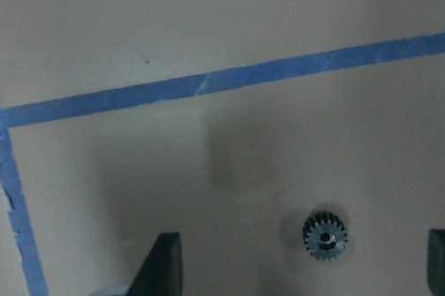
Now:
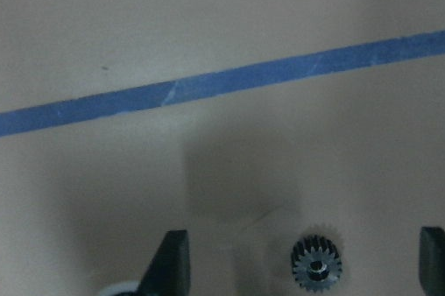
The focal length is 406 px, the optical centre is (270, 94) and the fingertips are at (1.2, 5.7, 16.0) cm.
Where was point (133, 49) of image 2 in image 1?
[172, 45]
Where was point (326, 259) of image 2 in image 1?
[334, 231]
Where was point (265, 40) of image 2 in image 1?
[285, 40]
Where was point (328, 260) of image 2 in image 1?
[335, 232]
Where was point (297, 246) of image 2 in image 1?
[308, 221]
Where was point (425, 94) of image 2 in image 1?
[422, 88]
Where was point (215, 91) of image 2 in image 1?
[242, 83]
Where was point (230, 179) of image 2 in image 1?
[251, 161]
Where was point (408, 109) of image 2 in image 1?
[407, 102]
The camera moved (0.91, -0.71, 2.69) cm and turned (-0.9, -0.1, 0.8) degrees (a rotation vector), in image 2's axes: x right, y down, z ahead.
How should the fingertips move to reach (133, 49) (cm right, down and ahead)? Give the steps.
In image 1: (172, 45)
Lens distortion: small
Without the rotation = (172, 45) rotated by (0.9, 0.1, -0.8) degrees = (172, 40)
Parallax in x = 172 - 133 = 39 px
Pixels from centre = 172 - 270 = -98 px
Depth = (focal length * move right - pixels from centre * move ahead) / parallax = (406 * 0.91 - (-98) * 2.69) / 39 = (369.46 - (-263.62)) / 39 = 633.08 / 39 = 16.2 cm
Right of the camera = (x - centre x) * depth / focal length = (133 - 270) * 16.2 / 406 = -5.5 cm
Down from the camera = (y - centre y) * depth / focal length = (49 - 94) * 16.2 / 406 = -1.8 cm
From the fingertips = (right, down, depth) - fingertips = (-5.5, -1.8, 16.2) - (1.2, 5.7, 16.0) = (-6.7, -7.5, 0.2) cm
Would the fingertips close on that exact spot? no
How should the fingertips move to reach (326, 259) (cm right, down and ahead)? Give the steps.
In image 1: (334, 231)
Lens distortion: small
Without the rotation = (334, 231) rotated by (0.9, 0.1, -0.8) degrees = (336, 223)
Parallax in y = 223 - 259 = -36 px
Pixels from centre = 223 - 94 = 129 px
Depth = (focal length * move down - pixels from centre * move ahead) / parallax = (406 * (-0.71) - 129 * 2.69) / (-36) = (-288.26 - 347.01) / (-36) = -635.27 / (-36) = 17.6 cm
Right of the camera = (x - centre x) * depth / focal length = (326 - 270) * 17.6 / 406 = 2.4 cm
Down from the camera = (y - centre y) * depth / focal length = (259 - 94) * 17.6 / 406 = 7.2 cm
From the fingertips = (right, down, depth) - fingertips = (2.4, 7.2, 17.6) - (1.2, 5.7, 16.0) = (1.2, 1.5, 1.6) cm
Would the fingertips close on that exact spot? maybe
